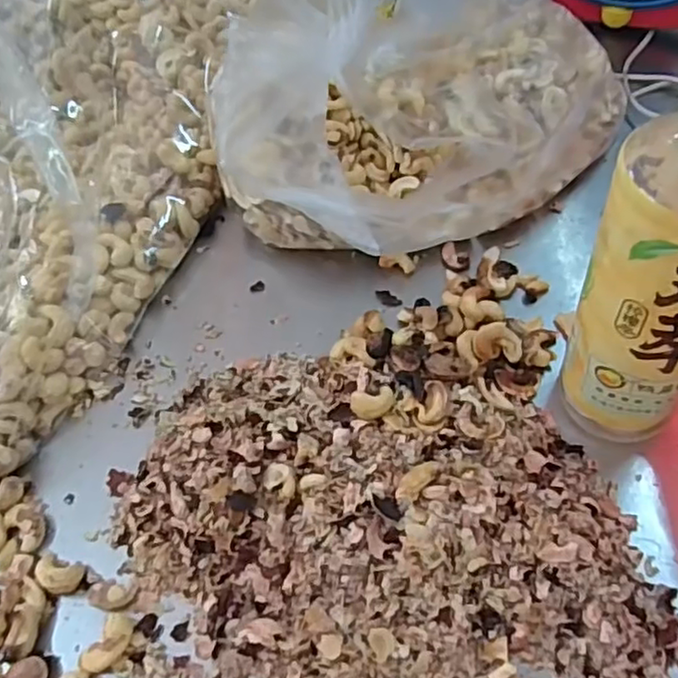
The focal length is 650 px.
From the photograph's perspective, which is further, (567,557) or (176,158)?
(176,158)

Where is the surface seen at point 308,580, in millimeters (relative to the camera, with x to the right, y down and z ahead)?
(-14, 111, 317)

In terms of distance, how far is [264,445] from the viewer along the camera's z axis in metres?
0.356

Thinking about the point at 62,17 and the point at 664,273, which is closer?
the point at 664,273

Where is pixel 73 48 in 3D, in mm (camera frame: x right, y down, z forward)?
(-229, -251, 556)

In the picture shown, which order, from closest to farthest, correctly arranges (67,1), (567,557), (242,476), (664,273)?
(664,273), (567,557), (242,476), (67,1)

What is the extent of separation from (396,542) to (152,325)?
22.3cm

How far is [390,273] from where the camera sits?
440 millimetres

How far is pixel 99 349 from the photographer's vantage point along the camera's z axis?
0.417 meters

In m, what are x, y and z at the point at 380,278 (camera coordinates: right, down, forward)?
(0.028, -0.041, 0.440)

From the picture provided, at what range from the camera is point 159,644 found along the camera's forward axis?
32.9 cm

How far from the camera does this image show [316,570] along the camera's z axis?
31.8cm

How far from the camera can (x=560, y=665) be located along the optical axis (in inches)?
11.80

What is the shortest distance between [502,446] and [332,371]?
0.347ft

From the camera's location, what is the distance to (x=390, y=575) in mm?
310

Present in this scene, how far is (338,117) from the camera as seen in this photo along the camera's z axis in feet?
1.400

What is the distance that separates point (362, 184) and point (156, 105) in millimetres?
218

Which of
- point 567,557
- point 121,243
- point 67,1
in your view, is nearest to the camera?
point 567,557

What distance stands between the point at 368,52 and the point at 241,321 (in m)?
0.189

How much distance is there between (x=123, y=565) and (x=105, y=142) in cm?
33.4

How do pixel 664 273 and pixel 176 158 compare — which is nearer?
pixel 664 273

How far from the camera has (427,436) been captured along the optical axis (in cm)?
34.4

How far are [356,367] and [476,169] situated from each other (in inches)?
6.13
